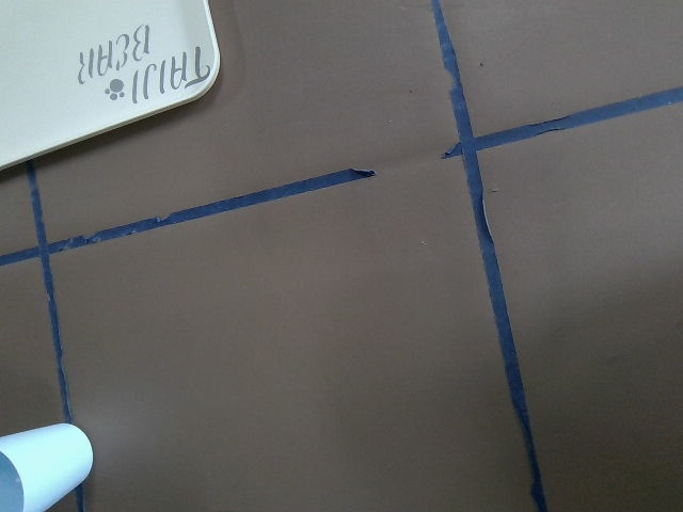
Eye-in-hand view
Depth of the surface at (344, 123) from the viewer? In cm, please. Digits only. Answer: 39.5
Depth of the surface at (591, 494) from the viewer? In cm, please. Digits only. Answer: 34.8
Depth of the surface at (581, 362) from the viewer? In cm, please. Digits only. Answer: 35.1
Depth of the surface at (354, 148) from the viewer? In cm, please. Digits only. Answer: 39.3
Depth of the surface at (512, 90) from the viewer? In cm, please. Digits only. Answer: 36.4
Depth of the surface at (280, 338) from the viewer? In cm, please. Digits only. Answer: 40.7
